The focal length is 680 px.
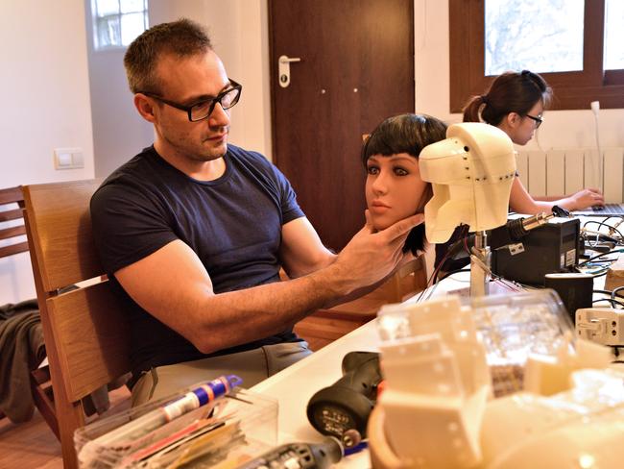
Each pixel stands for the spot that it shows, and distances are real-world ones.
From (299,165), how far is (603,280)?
10.2ft

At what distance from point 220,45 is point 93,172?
145 cm

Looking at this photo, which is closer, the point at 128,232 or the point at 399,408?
the point at 399,408

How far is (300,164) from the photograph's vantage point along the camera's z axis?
455 centimetres

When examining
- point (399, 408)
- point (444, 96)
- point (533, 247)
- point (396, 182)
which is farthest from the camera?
point (444, 96)

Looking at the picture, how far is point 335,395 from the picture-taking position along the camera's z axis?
80 cm

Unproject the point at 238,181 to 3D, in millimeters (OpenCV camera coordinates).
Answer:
(-179, -130, 1655)

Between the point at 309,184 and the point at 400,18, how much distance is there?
1194 millimetres

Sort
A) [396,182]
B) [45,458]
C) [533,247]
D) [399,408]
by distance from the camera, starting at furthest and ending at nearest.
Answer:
[45,458] > [533,247] > [396,182] > [399,408]

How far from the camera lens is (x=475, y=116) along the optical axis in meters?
2.90

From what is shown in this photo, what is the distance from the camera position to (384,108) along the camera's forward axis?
4.25 meters

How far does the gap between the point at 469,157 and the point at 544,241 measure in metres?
0.56

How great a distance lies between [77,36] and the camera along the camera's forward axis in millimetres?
3176

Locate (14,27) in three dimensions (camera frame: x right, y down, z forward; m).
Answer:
(-1.25, -0.87, 2.86)

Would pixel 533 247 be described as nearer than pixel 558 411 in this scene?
No

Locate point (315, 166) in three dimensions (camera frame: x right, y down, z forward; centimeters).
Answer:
(2, -45, 451)

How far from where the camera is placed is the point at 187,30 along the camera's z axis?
5.14 feet

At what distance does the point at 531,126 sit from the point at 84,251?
86.0 inches

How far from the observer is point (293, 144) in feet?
14.9

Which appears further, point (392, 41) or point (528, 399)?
point (392, 41)

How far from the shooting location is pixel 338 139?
4.41 meters

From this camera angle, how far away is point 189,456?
2.23 feet

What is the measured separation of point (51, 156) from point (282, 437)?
2576 millimetres
